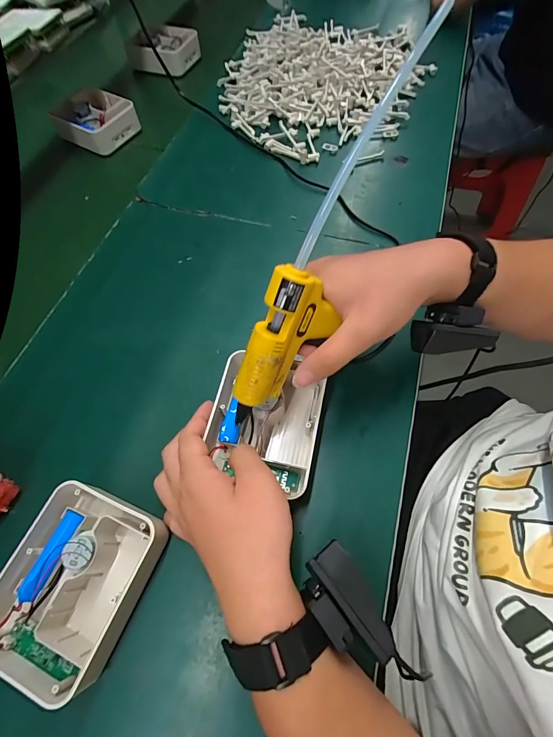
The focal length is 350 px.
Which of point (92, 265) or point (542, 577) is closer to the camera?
point (542, 577)

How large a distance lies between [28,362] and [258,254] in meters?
0.300

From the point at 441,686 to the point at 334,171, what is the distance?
0.646 meters

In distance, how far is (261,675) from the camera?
206 mm

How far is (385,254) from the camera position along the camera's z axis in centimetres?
28.1

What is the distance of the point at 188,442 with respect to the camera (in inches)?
11.47

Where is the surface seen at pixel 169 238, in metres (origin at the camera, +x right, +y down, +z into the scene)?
(-0.149, -0.181, 0.491)

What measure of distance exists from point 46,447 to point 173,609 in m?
0.202

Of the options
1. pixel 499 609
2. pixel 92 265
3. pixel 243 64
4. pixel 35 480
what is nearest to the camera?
pixel 499 609

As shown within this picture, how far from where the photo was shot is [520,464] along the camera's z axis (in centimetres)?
34.6

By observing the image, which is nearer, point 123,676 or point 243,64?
point 123,676

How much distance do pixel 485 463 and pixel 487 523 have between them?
7.1cm

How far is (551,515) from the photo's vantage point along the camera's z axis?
29.6 centimetres

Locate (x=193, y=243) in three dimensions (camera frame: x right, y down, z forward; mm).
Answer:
(-112, -169, 477)

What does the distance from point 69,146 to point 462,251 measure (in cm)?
68.6

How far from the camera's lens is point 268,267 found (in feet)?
1.502

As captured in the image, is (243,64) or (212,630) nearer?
(212,630)

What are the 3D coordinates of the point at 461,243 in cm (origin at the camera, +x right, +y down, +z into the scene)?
(14.9, -10.1, 28.4)

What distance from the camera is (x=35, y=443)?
360mm

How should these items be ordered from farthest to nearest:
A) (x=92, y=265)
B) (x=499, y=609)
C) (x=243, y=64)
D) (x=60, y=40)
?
(x=60, y=40), (x=243, y=64), (x=92, y=265), (x=499, y=609)

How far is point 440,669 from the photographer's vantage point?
1.109ft

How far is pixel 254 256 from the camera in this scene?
469mm

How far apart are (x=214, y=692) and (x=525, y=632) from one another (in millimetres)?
229
